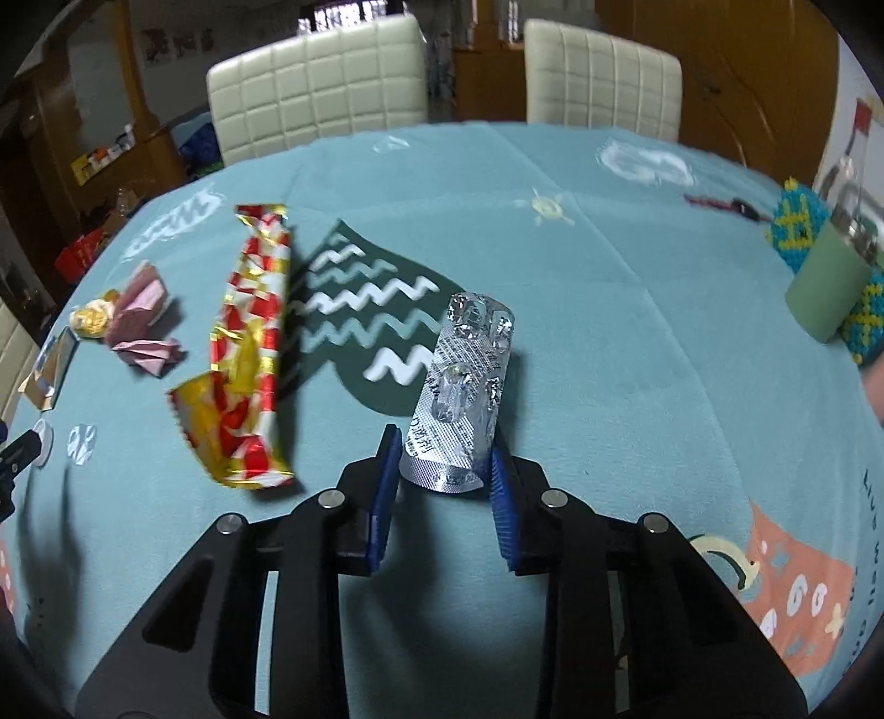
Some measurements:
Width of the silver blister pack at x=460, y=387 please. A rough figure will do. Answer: 3 cm
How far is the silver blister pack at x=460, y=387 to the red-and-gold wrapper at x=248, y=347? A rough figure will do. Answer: 11 cm
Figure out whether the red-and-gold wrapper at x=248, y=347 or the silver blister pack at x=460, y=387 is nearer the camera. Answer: the silver blister pack
